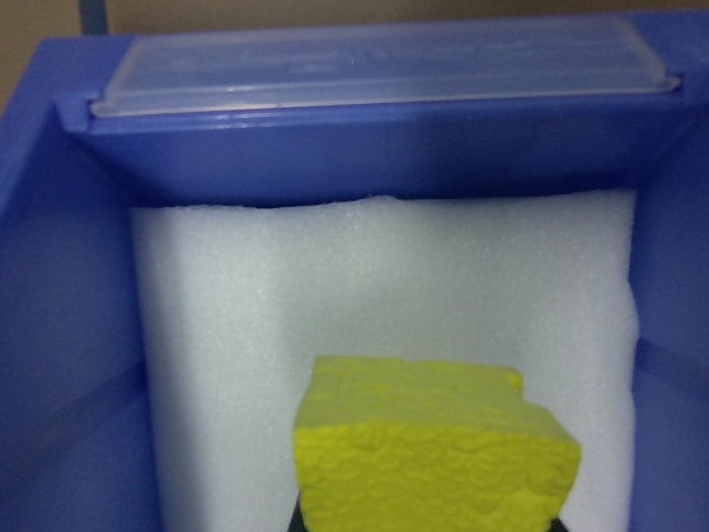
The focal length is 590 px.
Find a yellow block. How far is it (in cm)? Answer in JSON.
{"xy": [433, 475], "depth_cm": 12.4}
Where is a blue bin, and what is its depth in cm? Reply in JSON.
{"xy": [60, 525], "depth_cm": 15.3}
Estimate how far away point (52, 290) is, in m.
0.153
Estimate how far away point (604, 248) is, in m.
0.199
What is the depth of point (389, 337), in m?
0.202
